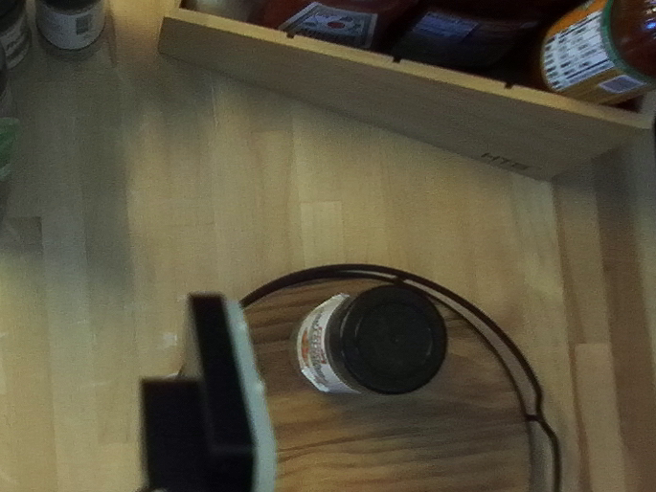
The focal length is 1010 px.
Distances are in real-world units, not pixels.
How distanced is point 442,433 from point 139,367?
0.19m

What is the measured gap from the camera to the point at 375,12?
0.58 metres

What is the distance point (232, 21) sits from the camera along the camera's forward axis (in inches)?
23.61

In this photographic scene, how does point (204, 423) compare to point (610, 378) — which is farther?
point (610, 378)

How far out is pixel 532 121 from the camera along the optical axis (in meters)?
0.62

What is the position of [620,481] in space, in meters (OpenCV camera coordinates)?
(0.182, 0.153, 0.691)

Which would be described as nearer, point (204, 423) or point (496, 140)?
point (204, 423)

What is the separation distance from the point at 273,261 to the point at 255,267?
0.041 feet

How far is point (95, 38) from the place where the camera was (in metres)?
0.64

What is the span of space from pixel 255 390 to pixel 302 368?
1.632ft

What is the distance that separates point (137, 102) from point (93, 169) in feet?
0.17

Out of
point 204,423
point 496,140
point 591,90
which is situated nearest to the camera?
point 204,423

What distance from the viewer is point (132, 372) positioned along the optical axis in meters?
0.63

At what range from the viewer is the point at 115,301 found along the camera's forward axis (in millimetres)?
632

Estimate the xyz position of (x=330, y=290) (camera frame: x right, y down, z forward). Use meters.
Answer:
(0.000, 0.028, 0.647)

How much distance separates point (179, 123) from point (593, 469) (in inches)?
13.66

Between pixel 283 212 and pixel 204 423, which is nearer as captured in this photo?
pixel 204 423

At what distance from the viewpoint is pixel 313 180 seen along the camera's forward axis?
674 millimetres

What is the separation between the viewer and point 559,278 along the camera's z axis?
0.70 m

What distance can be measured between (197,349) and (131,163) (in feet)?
1.76

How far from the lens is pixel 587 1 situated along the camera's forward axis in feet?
1.96

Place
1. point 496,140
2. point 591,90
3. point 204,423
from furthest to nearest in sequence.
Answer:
point 496,140 > point 591,90 > point 204,423

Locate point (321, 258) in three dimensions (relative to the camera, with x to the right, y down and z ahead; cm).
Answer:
(-0.6, 0.9, 66.8)
